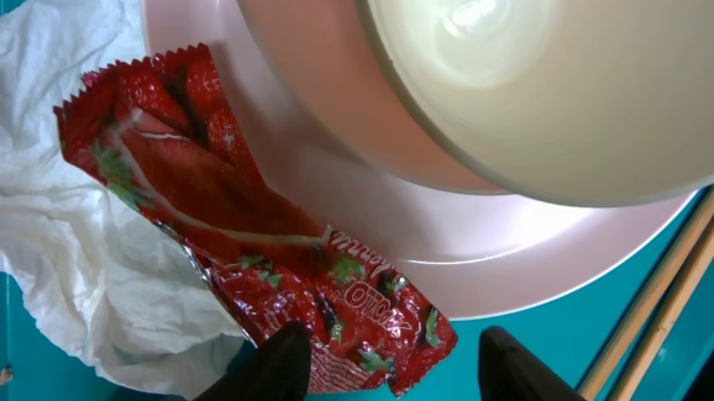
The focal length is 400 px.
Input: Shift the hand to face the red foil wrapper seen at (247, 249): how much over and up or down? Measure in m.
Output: Left 0.038 metres, up 0.015 metres
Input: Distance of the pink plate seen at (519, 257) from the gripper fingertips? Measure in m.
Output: About 0.079 metres
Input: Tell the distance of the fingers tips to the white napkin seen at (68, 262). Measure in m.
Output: About 0.114 metres
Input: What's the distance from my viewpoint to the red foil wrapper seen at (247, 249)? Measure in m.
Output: About 0.103 metres
